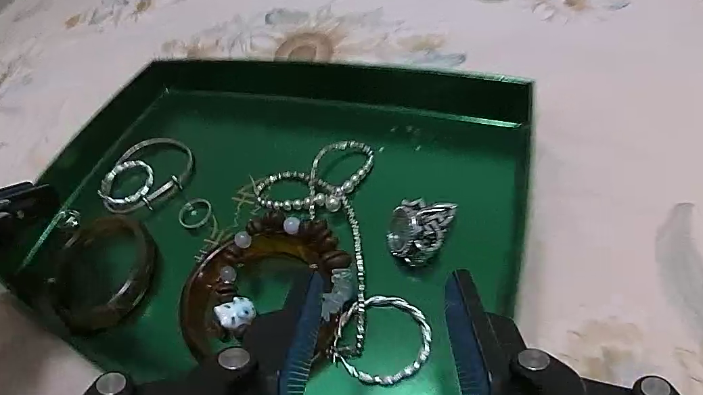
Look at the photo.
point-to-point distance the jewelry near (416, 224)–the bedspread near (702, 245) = 15.2 cm
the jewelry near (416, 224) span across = 2.7 cm
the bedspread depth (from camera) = 16.7 cm
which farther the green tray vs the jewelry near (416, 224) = the green tray
